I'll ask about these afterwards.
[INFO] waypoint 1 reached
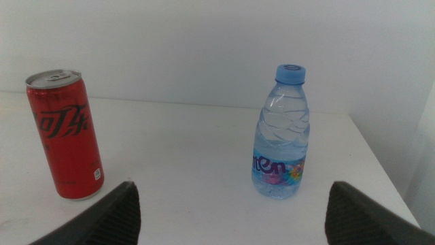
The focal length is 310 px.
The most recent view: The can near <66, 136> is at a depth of 13.0 inches.
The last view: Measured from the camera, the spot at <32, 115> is 23.1 inches away.
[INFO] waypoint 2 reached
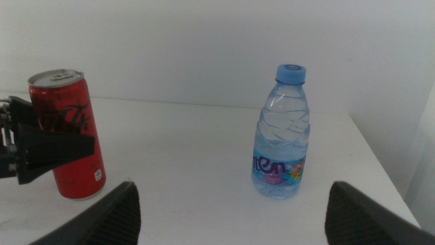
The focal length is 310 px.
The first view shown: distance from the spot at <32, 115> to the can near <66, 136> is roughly 12.6 inches
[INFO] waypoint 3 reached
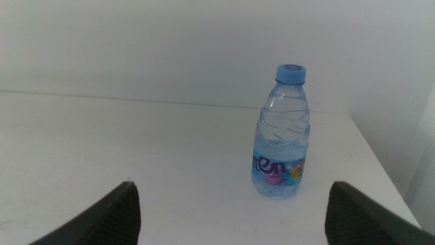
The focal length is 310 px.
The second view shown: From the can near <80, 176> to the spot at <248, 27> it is 15.4 inches.
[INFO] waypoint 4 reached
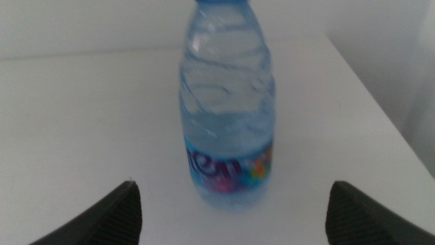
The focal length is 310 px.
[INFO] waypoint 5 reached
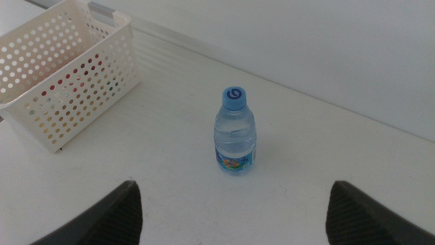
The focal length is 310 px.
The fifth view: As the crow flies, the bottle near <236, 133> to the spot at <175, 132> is 7.4 inches.
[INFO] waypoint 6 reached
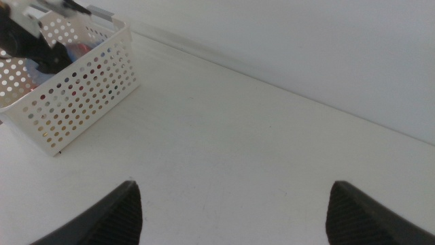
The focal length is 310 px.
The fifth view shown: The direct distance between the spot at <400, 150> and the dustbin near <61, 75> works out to 22.8 inches.
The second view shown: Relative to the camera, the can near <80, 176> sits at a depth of 14.1 inches.
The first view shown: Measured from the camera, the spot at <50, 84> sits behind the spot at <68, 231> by 8.8 inches.
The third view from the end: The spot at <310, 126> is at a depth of 12.3 inches.
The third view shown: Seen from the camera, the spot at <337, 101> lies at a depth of 24.7 inches.
